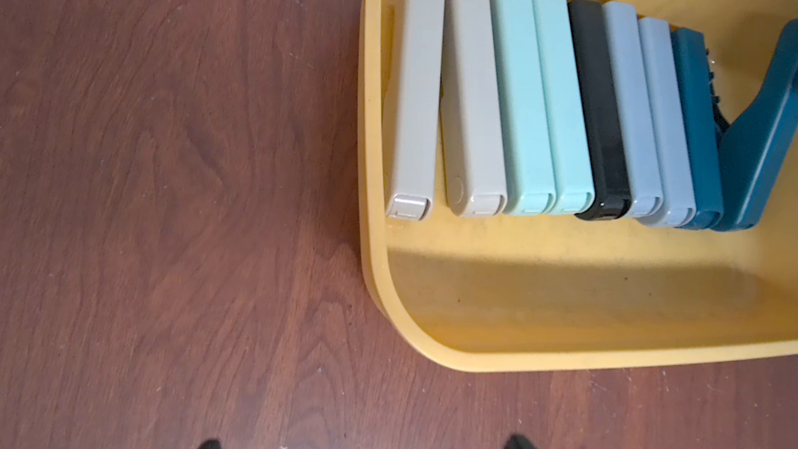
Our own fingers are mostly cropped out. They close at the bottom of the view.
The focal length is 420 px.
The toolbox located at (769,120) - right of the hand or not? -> yes
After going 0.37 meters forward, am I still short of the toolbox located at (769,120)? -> no
